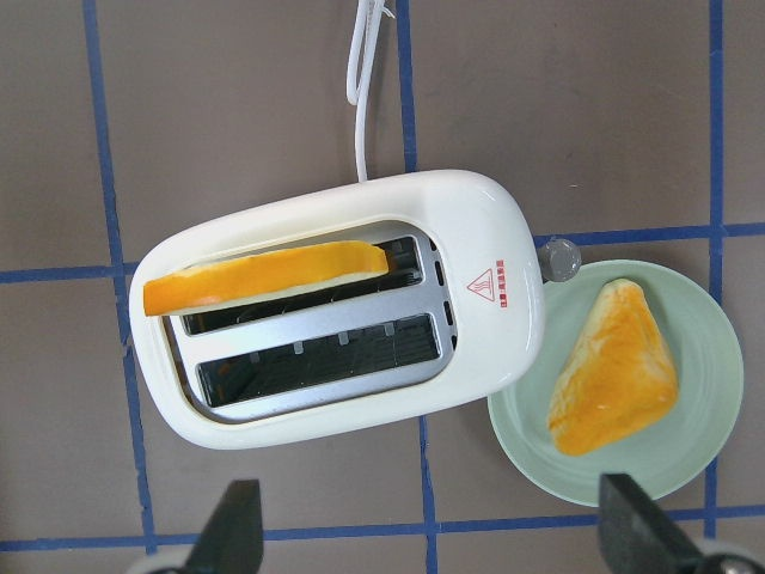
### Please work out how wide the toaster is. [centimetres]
12.9cm

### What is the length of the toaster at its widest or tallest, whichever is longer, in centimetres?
22.0cm

